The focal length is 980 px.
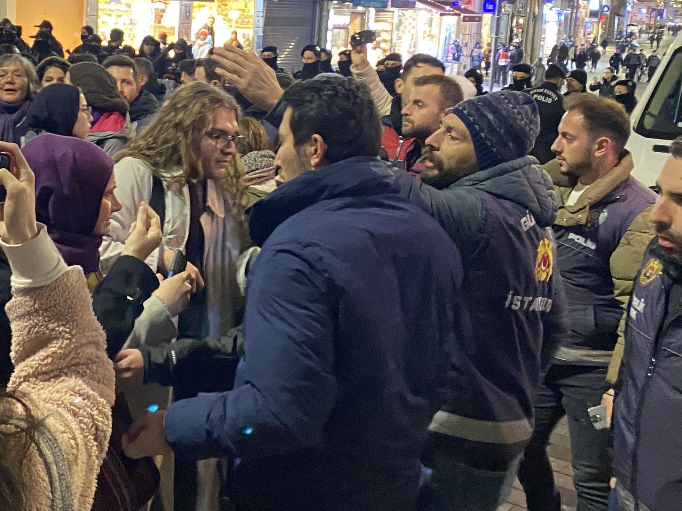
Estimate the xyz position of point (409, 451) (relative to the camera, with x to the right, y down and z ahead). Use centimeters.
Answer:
(18, 54, 275)

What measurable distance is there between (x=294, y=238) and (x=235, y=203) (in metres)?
1.79

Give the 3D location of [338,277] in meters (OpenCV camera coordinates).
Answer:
(-0.01, 0.06, 2.47)

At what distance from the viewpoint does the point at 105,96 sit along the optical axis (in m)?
6.22

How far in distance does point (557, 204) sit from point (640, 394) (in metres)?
1.21

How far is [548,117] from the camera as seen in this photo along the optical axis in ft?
27.7

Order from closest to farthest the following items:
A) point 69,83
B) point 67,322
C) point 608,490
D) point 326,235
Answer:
point 67,322
point 326,235
point 608,490
point 69,83

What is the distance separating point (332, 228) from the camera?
253 centimetres

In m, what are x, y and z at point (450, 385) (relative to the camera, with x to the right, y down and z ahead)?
(0.36, 0.44, 3.41)

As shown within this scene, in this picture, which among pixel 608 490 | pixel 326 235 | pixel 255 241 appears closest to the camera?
pixel 326 235

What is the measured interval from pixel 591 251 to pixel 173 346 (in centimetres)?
223

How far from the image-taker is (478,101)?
12.1ft

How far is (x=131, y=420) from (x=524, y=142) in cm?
177

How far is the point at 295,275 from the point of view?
2.46 meters

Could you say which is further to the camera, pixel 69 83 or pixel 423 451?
pixel 69 83

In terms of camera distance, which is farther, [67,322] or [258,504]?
[258,504]

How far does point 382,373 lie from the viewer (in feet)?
8.43

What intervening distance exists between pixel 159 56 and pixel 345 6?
20.3 m

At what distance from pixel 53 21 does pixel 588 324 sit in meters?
17.6

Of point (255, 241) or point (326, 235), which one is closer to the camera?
point (326, 235)

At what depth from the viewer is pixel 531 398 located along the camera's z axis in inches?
139

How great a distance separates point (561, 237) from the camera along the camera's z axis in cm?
458

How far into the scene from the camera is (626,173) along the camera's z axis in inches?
177
